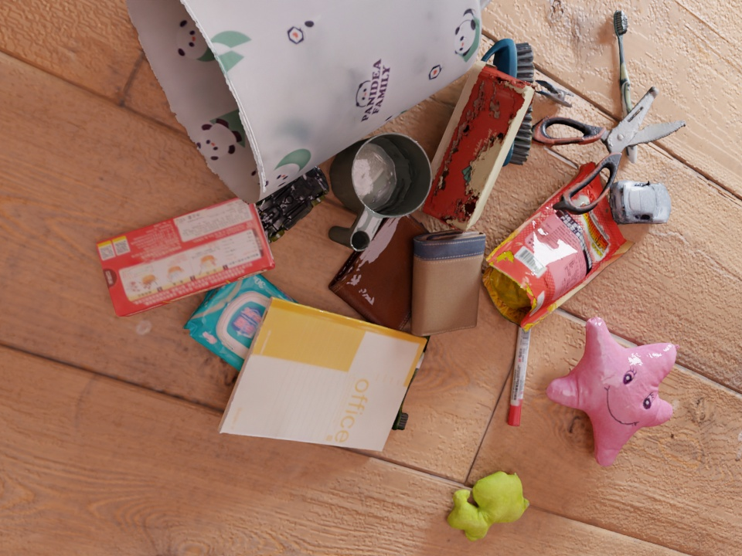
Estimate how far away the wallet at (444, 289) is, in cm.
80.1
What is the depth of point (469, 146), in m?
0.716
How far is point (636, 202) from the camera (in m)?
0.885
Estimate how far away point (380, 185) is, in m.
0.696
